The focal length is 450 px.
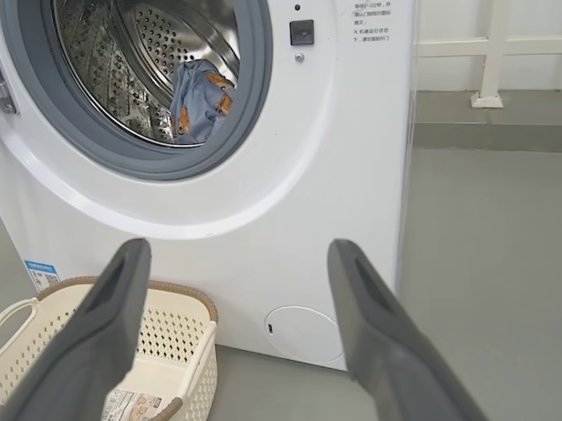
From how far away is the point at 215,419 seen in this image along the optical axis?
0.563m

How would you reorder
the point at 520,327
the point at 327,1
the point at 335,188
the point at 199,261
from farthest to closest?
the point at 520,327
the point at 199,261
the point at 335,188
the point at 327,1

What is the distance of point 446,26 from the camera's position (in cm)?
109.6

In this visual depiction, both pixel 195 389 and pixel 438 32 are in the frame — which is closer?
pixel 195 389

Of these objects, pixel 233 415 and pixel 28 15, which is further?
pixel 233 415

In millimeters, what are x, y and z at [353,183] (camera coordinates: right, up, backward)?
(67, 25, -435)

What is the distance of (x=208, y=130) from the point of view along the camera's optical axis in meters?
0.583

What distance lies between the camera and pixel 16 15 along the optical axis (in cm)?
44.0

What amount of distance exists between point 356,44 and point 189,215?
28.3 cm

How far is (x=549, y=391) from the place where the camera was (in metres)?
0.584

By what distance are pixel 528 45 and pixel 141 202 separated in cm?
98.8

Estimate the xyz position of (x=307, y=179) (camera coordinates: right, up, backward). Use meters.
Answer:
(0.025, 0.030, -0.445)

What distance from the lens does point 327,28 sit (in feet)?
1.230

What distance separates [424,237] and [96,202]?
0.589m

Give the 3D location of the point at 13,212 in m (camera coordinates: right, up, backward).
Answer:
(-0.385, -0.005, -0.604)

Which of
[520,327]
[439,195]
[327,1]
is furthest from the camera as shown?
[439,195]

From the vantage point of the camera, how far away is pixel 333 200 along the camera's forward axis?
0.451 m

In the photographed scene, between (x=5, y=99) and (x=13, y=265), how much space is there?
1.640ft

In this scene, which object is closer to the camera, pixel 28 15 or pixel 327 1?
pixel 327 1

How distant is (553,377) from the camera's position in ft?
1.972

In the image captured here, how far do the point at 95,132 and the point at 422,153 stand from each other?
86.1 cm

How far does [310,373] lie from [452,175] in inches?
25.15

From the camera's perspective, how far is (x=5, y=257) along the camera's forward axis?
90.3 centimetres
